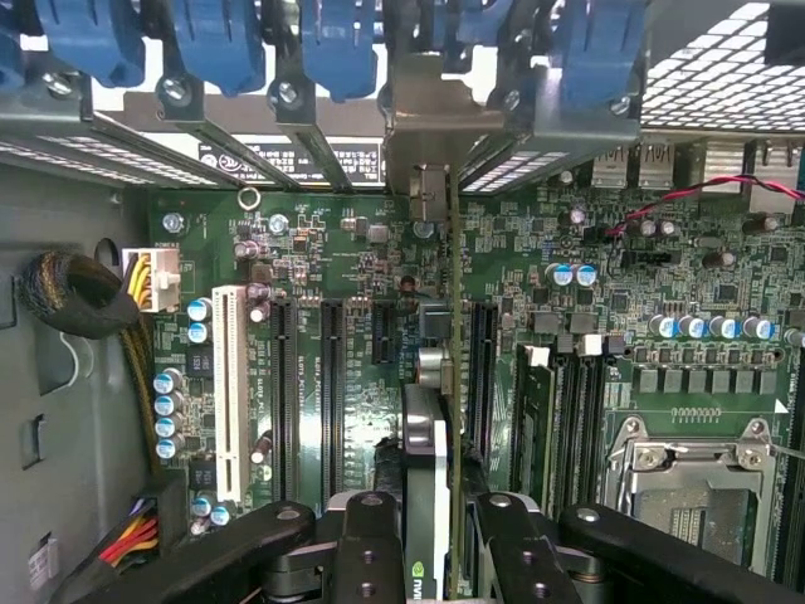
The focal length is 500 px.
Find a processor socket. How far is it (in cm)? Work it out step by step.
Position in the image: (706, 491)
Edges: (605, 481), (772, 497)
Span in pixels = sqrt((772 - 605)^2 + (497 - 481)^2) = 168 px
Real span ≈ 7.6 cm
Depth = focal length * real span / span in pixels = 500 * 7.6 / 168 = 22.6 cm
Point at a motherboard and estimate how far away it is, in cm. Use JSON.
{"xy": [630, 361], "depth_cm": 20.9}
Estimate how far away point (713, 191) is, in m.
0.173
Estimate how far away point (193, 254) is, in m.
0.199
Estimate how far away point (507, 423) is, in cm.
20.9
